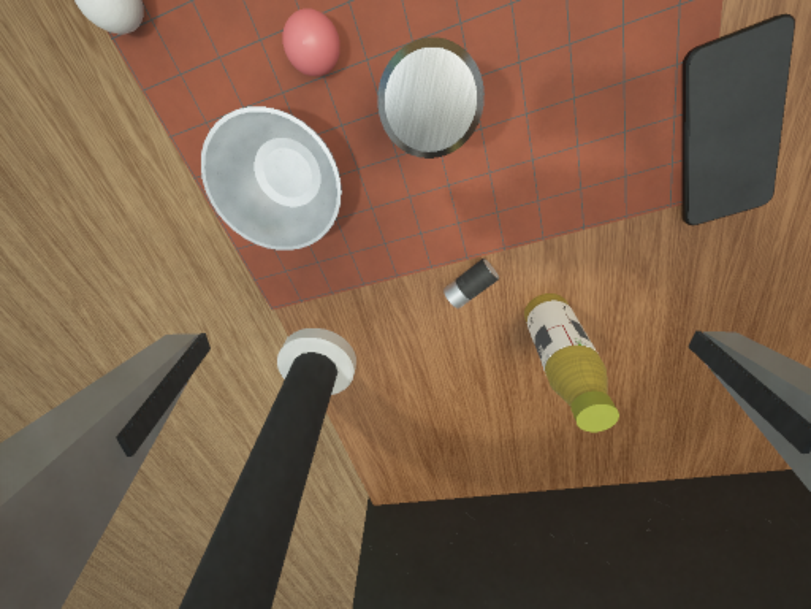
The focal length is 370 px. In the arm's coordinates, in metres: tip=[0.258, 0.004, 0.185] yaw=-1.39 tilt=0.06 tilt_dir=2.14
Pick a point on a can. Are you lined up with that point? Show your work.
Can: pixel (431, 97)
Where the gripper would land: (435, 142)
Error right in the image ≈ -0.005 m
Error up in the image ≈ 0.040 m
Image right, in the arm's axes = (cos(yaw), sin(yaw)) = (cos(-1.39), sin(-1.39)) = (0.180, -0.984)
Image up, in the arm's axes = (-sin(yaw), cos(yaw)) = (0.984, 0.180)
Move = error right × image right + error up × image up = -0.005 × (0.180, -0.984) + 0.040 × (0.984, 0.180) = (0.038, 0.012) m
Target = tip + move = (0.258, 0.004) + (0.038, 0.012) = (0.296, 0.016) m
Distance to move = √(0.038² + 0.012²) = 0.040 m
Lined up (within 0.02 m)? 0.040 ≥ 0.02, so no
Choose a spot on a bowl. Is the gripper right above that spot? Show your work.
Bowl: pixel (271, 178)
Where the gripper would land: (435, 142)
Error right in the image ≈ -0.145 m
Error up in the image ≈ -0.031 m
Image right, in the arm's axes = (cos(yaw), sin(yaw)) = (cos(-1.39), sin(-1.39)) = (0.180, -0.984)
Image up, in the arm's axes = (-sin(yaw), cos(yaw)) = (0.984, 0.180)
Move = error right × image right + error up × image up = -0.145 × (0.180, -0.984) + (-0.031) × (0.984, 0.180) = (-0.057, 0.137) m
Target = tip + move = (0.258, 0.004) + (-0.057, 0.137) = (0.201, 0.141) m
Distance to move = √((-0.057)² + 0.137²) = 0.148 m
Lined up (within 0.02 m)? 0.148 ≥ 0.02, so no
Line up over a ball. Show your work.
Ball: pixel (311, 42)
Where the gripper would land: (435, 142)
Error right in the image ≈ -0.086 m
Error up in the image ≈ 0.068 m
Image right, in the arm's axes = (cos(yaw), sin(yaw)) = (cos(-1.39), sin(-1.39)) = (0.180, -0.984)
Image up, in the arm's axes = (-sin(yaw), cos(yaw)) = (0.984, 0.180)
Move = error right × image right + error up × image up = -0.086 × (0.180, -0.984) + 0.068 × (0.984, 0.180) = (0.051, 0.097) m
Target = tip + move = (0.258, 0.004) + (0.051, 0.097) = (0.309, 0.101) m
Distance to move = √(0.051² + 0.097²) = 0.110 m
Lined up already (within 0.02 m)? 0.110 ≥ 0.02, so no
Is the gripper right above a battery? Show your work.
Battery: pixel (471, 283)
Where the gripper would land: (435, 142)
Error right in the image ≈ 0.040 m
Error up in the image ≈ -0.121 m
Image right, in the arm's axes = (cos(yaw), sin(yaw)) = (cos(-1.39), sin(-1.39)) = (0.180, -0.984)
Image up, in the arm's axes = (-sin(yaw), cos(yaw)) = (0.984, 0.180)
Move = error right × image right + error up × image up = 0.040 × (0.180, -0.984) + (-0.121) × (0.984, 0.180) = (-0.112, -0.061) m
Target = tip + move = (0.258, 0.004) + (-0.112, -0.061) = (0.146, -0.057) m
Distance to move = √((-0.112)² + (-0.061)²) = 0.128 m
Lined up (within 0.02 m)? 0.128 ≥ 0.02, so no
